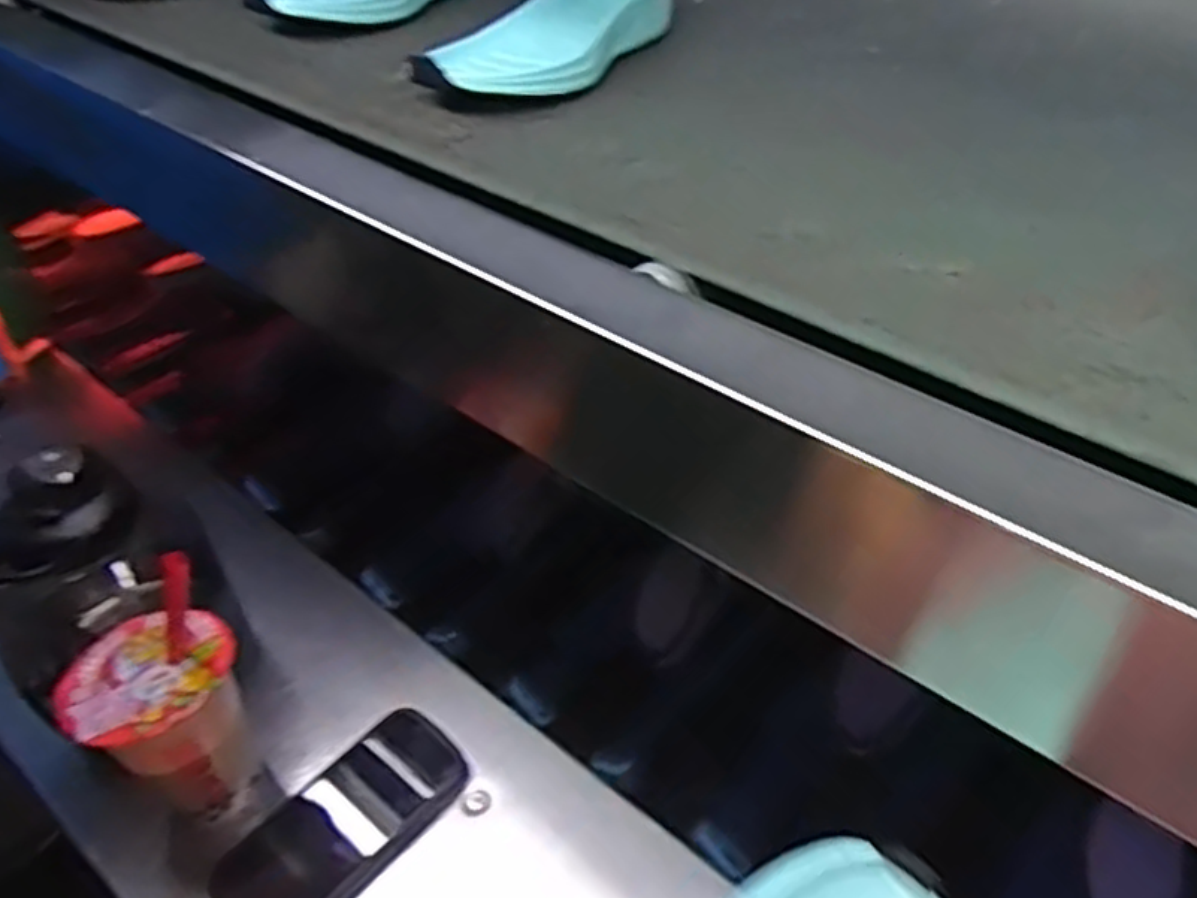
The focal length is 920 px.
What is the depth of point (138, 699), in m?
0.538
